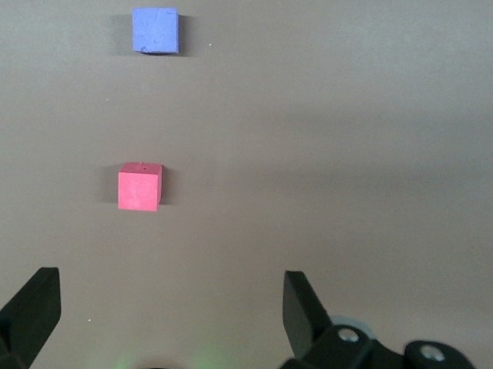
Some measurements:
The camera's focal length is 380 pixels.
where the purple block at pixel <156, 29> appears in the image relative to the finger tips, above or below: above
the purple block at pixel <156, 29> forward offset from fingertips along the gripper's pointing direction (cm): 38
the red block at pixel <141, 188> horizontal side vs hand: left
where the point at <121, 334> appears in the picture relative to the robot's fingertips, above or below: below
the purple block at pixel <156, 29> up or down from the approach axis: up
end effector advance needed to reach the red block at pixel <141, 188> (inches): 16
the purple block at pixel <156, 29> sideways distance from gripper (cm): left by 5
